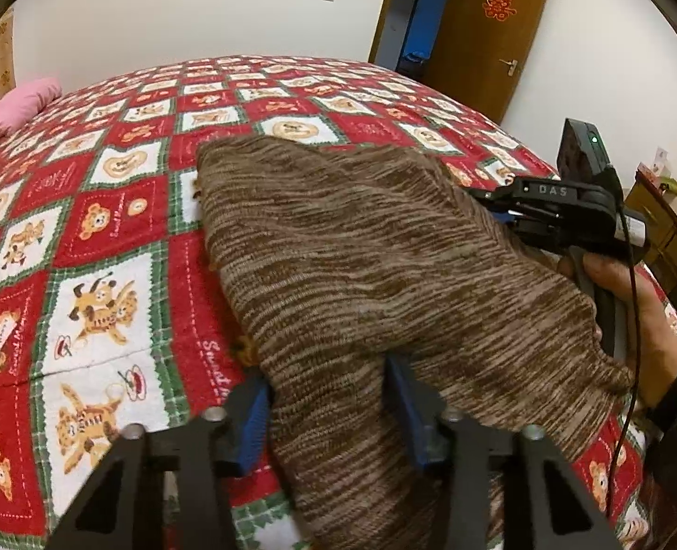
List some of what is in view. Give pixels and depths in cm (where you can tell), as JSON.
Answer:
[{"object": "wooden door", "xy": [481, 40]}, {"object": "folded pink blanket", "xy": [9, 110]}, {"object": "wooden cabinet", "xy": [667, 236]}, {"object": "brown marled knit sweater", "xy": [341, 250], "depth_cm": 13.8}]

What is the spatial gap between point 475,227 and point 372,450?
141 millimetres

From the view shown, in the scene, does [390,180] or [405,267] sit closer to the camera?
[405,267]

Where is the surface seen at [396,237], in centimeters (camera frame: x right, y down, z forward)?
(3.1, -2.0, 15.1)

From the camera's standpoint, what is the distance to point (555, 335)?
12.6cm

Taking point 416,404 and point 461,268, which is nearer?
point 416,404

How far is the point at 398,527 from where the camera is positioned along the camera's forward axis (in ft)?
0.237

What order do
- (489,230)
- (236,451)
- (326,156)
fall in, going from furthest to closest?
(326,156) > (489,230) > (236,451)

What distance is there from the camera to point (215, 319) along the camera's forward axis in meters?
0.132

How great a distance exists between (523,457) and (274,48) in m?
2.102

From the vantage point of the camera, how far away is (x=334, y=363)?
10.1 cm

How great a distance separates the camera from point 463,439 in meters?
0.061

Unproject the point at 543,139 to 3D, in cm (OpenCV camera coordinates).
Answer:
(153.0, -102.8, 154.0)

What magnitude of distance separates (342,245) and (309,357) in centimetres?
6.2

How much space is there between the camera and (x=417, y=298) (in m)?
0.124

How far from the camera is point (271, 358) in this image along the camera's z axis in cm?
10.0

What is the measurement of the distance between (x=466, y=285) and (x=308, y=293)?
7.9 cm

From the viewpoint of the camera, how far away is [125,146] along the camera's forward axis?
0.233 metres
